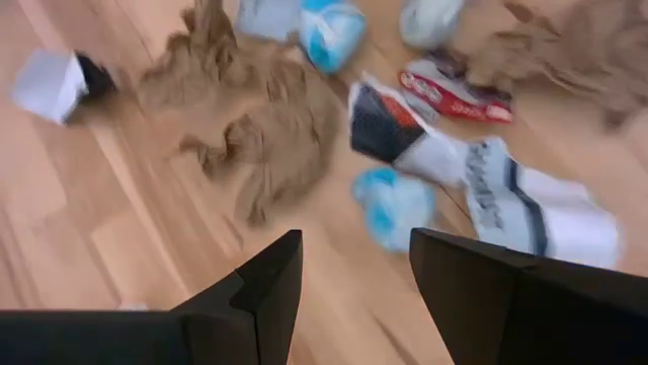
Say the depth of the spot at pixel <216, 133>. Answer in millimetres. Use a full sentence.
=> From the viewpoint of this photo, the spot at pixel <216, 133> is 254 millimetres away.
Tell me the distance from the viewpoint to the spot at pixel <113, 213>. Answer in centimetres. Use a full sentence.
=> The depth of the spot at pixel <113, 213> is 26 centimetres.
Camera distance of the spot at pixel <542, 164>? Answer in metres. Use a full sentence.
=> Looking through the camera, the spot at pixel <542, 164> is about 0.21 metres away.
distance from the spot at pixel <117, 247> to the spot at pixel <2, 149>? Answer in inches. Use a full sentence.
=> The direct distance between the spot at pixel <117, 247> and the spot at pixel <2, 149> works out to 6 inches.
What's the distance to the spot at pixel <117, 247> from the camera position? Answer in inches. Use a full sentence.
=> Along the camera's viewing axis, the spot at pixel <117, 247> is 10 inches out.
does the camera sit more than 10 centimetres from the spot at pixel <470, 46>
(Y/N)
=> Y.
